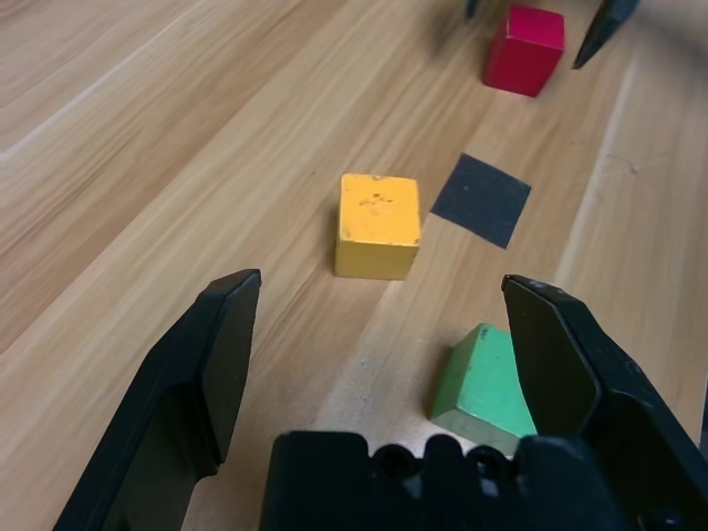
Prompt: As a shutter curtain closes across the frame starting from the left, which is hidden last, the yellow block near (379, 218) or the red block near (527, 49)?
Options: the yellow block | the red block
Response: the red block

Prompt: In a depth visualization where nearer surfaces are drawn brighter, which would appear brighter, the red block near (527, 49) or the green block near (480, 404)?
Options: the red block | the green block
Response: the green block

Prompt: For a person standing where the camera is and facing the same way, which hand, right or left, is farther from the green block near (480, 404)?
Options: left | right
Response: left

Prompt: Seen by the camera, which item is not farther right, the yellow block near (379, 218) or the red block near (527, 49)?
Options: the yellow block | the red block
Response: the yellow block

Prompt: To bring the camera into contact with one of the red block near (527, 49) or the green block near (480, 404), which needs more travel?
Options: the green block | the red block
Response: the red block

